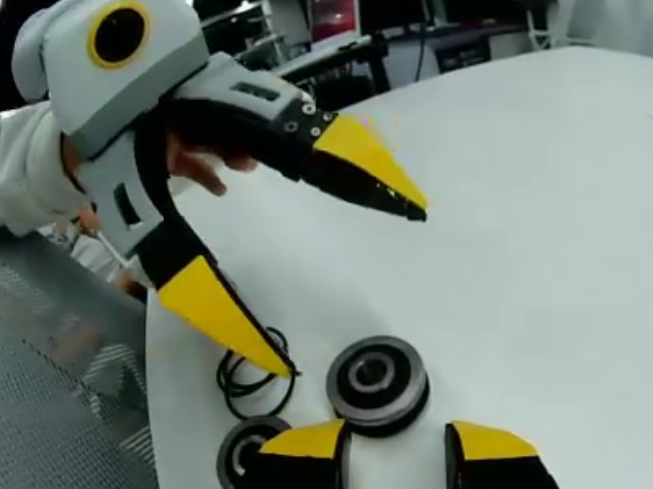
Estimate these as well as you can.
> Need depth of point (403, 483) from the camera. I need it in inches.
4 in
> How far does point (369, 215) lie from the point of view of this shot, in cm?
26 cm
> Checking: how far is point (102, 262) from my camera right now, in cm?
71 cm
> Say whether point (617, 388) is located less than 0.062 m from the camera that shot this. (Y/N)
N
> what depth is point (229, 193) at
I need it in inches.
17 in
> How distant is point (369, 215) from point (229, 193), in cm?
23 cm
